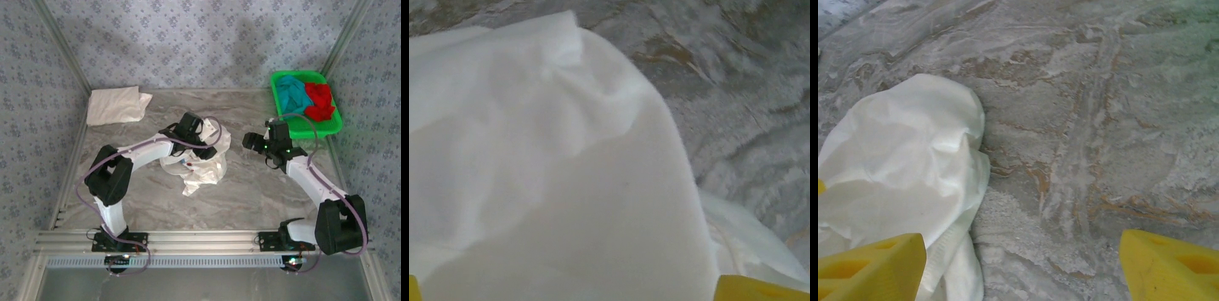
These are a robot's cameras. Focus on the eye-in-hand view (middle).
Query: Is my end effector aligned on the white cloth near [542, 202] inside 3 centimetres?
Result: yes
